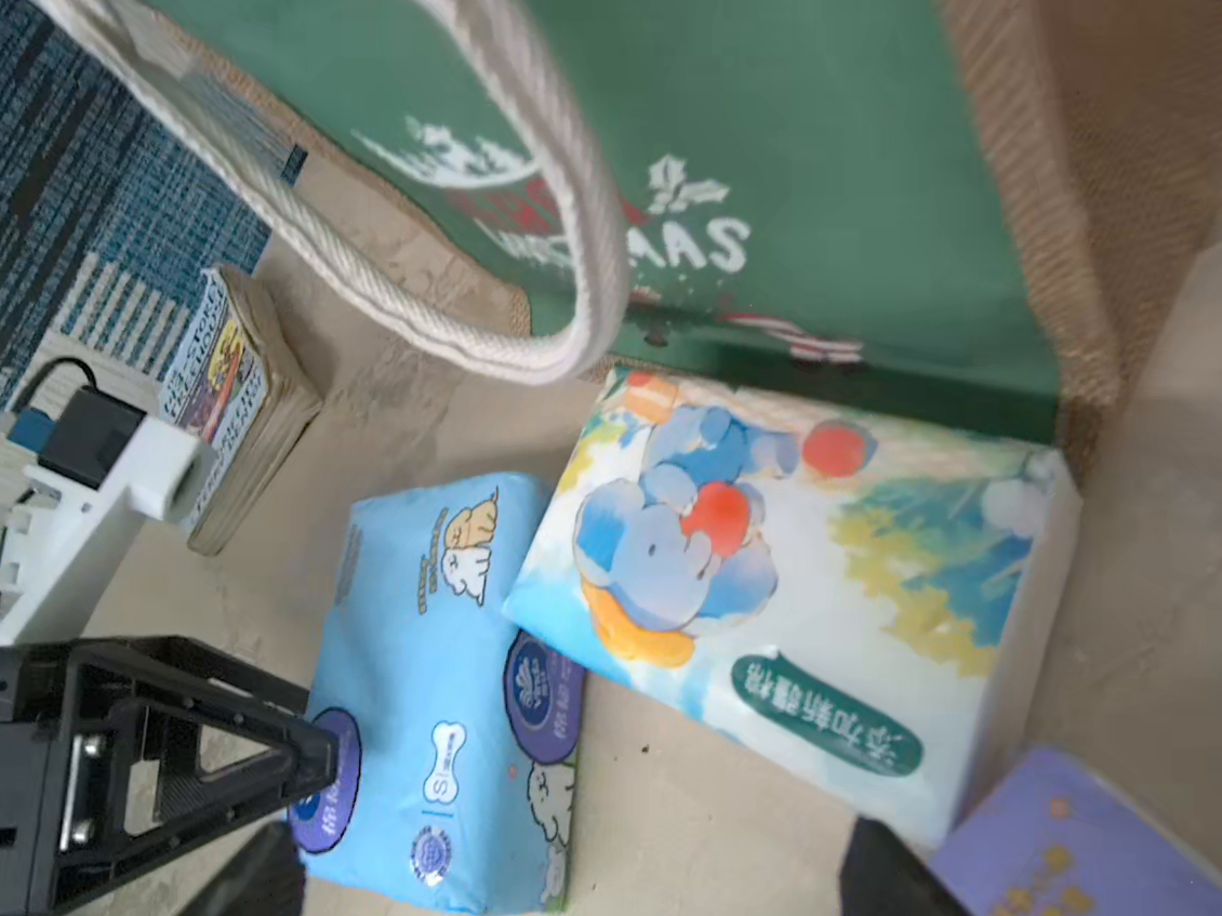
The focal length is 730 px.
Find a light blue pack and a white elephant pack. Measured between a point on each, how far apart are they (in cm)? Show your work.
Light blue pack: at (450, 703), depth ≈ 24.5 cm
White elephant pack: at (796, 563), depth ≈ 18.6 cm
Difference in the image plane ≈ 11.1 cm
Depth difference = 24.5 - 18.6 = 5.9 cm
Straight-line distance = √(difference in the image plane² + depth difference²) = √(11.1² + 5.9²) = 12.6 cm
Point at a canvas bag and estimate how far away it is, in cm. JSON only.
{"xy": [833, 77], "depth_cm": 12.6}
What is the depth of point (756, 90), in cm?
13.4
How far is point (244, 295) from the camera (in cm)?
55.6
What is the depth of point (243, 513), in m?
0.491
